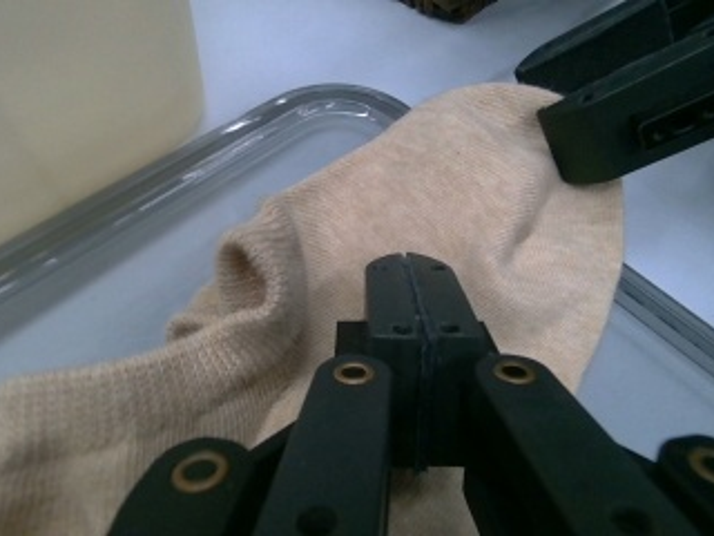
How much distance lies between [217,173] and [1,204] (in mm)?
53

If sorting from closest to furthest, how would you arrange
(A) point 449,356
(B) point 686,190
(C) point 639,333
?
(A) point 449,356, (C) point 639,333, (B) point 686,190

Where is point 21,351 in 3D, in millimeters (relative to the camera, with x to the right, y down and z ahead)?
(-78, 19, 111)

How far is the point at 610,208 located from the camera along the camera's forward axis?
112 mm

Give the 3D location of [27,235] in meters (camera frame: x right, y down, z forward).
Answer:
(-0.084, -0.008, 0.122)

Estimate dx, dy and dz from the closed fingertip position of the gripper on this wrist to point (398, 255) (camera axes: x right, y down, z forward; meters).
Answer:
(-0.001, -0.010, -0.017)

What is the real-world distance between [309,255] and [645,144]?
78 millimetres

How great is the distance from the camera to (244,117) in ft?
0.499

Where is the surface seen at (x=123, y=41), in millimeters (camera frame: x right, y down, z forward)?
(-53, -51, 109)

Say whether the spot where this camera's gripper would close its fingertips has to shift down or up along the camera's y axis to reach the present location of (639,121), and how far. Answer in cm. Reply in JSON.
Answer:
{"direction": "up", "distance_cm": 4.0}

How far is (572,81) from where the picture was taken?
0.143 metres

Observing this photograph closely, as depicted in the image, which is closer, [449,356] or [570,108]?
[449,356]

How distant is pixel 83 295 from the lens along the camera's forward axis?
12.0 cm

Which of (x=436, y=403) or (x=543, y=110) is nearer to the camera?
(x=436, y=403)

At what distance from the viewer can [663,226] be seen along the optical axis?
14.2 centimetres

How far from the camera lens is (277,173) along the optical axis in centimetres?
14.4

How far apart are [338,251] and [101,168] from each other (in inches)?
2.82

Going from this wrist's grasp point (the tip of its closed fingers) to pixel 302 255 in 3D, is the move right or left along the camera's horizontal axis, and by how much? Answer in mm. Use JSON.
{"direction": "left", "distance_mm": 20}

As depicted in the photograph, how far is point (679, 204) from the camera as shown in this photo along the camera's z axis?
0.483ft

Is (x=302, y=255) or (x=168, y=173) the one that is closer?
(x=302, y=255)

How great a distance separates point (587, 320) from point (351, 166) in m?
0.062

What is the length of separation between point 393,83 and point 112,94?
0.092m

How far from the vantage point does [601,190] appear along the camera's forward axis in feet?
0.372

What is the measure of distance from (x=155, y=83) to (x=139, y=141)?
0.67 inches

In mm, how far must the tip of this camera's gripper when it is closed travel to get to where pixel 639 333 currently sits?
64

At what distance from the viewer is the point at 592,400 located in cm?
11.3

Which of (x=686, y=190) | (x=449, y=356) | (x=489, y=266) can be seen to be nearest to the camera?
(x=449, y=356)
